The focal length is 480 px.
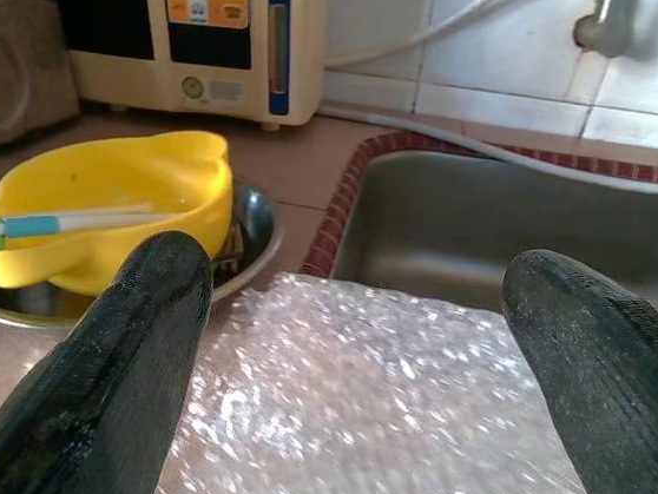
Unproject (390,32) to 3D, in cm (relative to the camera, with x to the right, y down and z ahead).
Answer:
(6.7, -23.5, 51.0)

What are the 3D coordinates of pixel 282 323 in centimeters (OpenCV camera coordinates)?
(-1.9, 3.1, 18.9)

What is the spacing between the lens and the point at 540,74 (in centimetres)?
50.5

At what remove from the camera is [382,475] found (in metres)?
0.147

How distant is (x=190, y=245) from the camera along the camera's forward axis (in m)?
0.093

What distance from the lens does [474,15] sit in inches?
19.16

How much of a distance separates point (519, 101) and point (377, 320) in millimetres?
429

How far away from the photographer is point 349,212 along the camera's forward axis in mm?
367

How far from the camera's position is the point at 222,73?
398mm

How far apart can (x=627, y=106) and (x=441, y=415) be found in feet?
1.624

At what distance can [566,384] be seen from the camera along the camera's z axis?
7.9 cm

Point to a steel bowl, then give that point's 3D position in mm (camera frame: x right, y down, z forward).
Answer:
[252,225], at (-44, -12, 269)

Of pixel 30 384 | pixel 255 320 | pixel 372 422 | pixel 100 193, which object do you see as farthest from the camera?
pixel 100 193

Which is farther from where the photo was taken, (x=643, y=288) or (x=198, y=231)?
(x=643, y=288)

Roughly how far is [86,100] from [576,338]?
47.6 centimetres

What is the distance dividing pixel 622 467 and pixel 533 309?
31 mm

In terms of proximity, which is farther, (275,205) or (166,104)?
(166,104)

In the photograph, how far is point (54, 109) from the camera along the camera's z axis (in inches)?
15.55

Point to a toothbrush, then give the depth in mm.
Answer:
(34, 225), 179 mm
